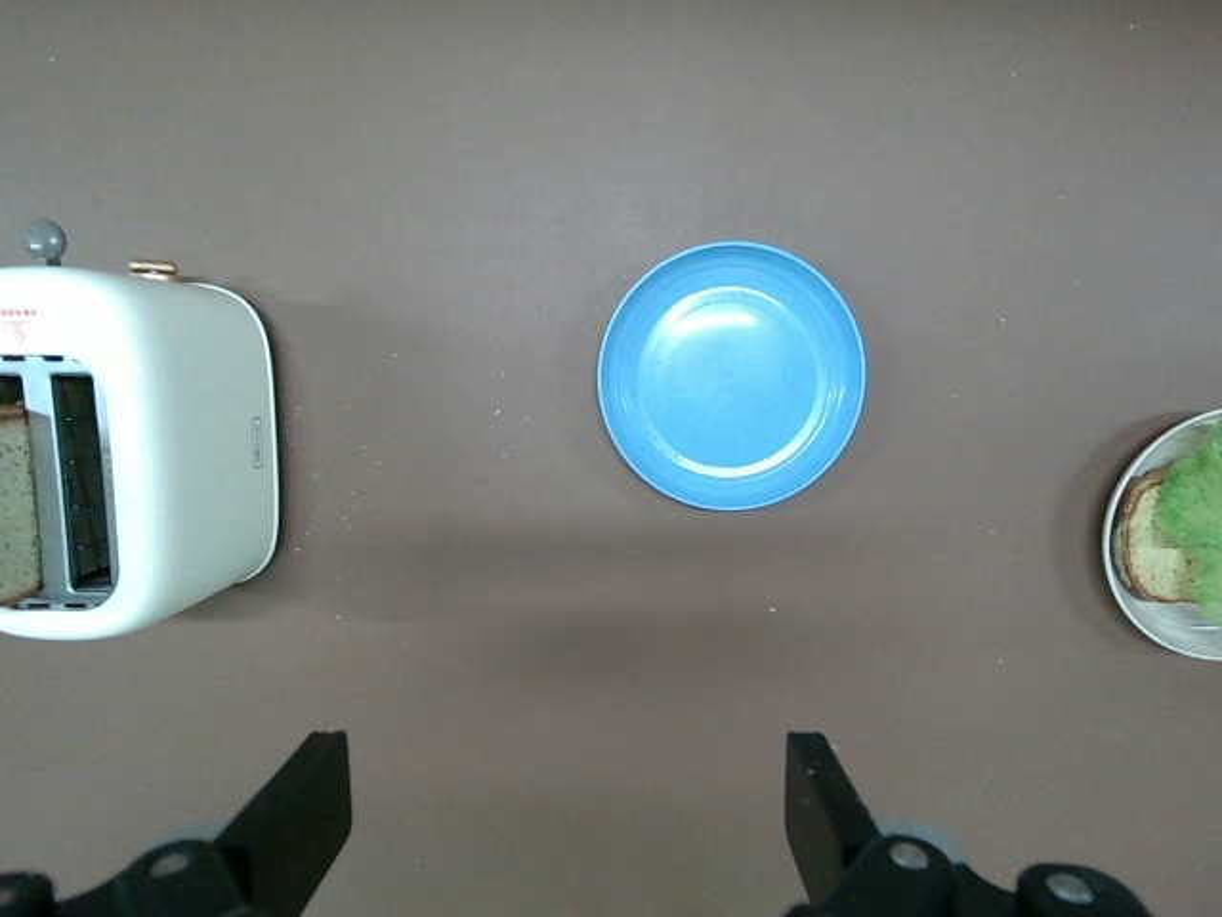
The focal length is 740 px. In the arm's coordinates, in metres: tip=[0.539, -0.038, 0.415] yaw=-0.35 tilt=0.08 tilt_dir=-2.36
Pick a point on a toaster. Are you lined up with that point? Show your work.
Toaster: pixel (138, 371)
Spot straight below the gripper: (622, 459)
Offset right in the picture ≈ -0.272 m
Offset up in the picture ≈ 0.080 m
Picture right, in the arm's axes = (cos(yaw), sin(yaw)) = (cos(-0.35), sin(-0.35)) = (0.939, -0.343)
Picture up, in the arm's axes = (-sin(yaw), cos(yaw)) = (0.343, 0.939)
Move = offset right × picture right + offset up × picture up = -0.272 × (0.939, -0.343) + 0.080 × (0.343, 0.939) = (-0.228, 0.168) m
Goal = tip + move = (0.539, -0.038) + (-0.228, 0.168) = (0.311, 0.130) m
Distance to move = √((-0.228)² + 0.168²) = 0.283 m
Lined up (within 0.02 m)? 0.283 ≥ 0.02, so no
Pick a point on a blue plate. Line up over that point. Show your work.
Blue plate: pixel (732, 362)
Spot straight below the gripper: (622, 459)
Offset right in the picture ≈ 0.085 m
Offset up in the picture ≈ 0.074 m
Picture right, in the arm's axes = (cos(yaw), sin(yaw)) = (cos(-0.35), sin(-0.35)) = (0.939, -0.343)
Picture up, in the arm's axes = (-sin(yaw), cos(yaw)) = (0.343, 0.939)
Move = offset right × picture right + offset up × picture up = 0.085 × (0.939, -0.343) + 0.074 × (0.343, 0.939) = (0.105, 0.040) m
Goal = tip + move = (0.539, -0.038) + (0.105, 0.040) = (0.644, 0.002) m
Distance to move = √(0.105² + 0.040²) = 0.112 m
Lined up to begin with (within 0.02 m)? 0.112 ≥ 0.02, so no
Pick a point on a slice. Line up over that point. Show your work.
Slice: pixel (20, 511)
Spot straight below the gripper: (622, 459)
Offset right in the picture ≈ -0.341 m
Offset up in the picture ≈ 0.002 m
Picture right, in the arm's axes = (cos(yaw), sin(yaw)) = (cos(-0.35), sin(-0.35)) = (0.939, -0.343)
Picture up, in the arm's axes = (-sin(yaw), cos(yaw)) = (0.343, 0.939)
Move = offset right × picture right + offset up × picture up = -0.341 × (0.939, -0.343) + 0.002 × (0.343, 0.939) = (-0.320, 0.119) m
Goal = tip + move = (0.539, -0.038) + (-0.320, 0.119) = (0.219, 0.081) m
Distance to move = √((-0.320)² + 0.119²) = 0.341 m
Lined up to begin with (within 0.02 m)? 0.341 ≥ 0.02, so no
